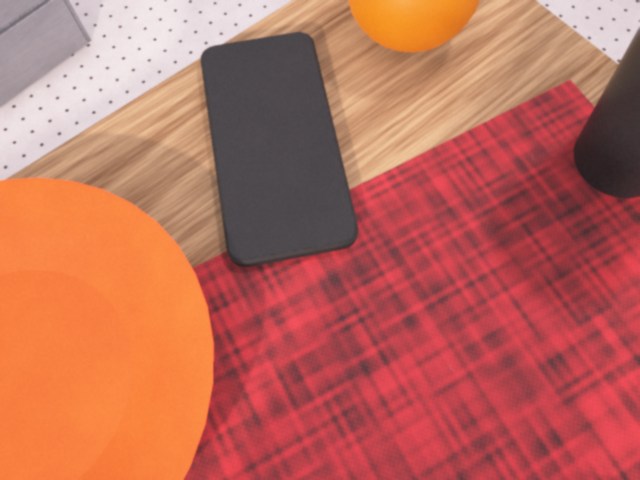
### Could you estimate how far the surface at (481, 289) is from the camera? Roughly is fine.
280mm

### How far away does the phone at (275, 151) sit from the point where this was shot? Roughly is fine.
303mm

### Depth to the surface at (2, 163), please. Roughly is fine.
1226mm

### Looking at this photo, what's the depth of the surface at (48, 451)? Roughly is fine.
250mm

### Which sits in front relative to the camera, the surface at (509, 69) or the surface at (44, 381)?
The surface at (44, 381)

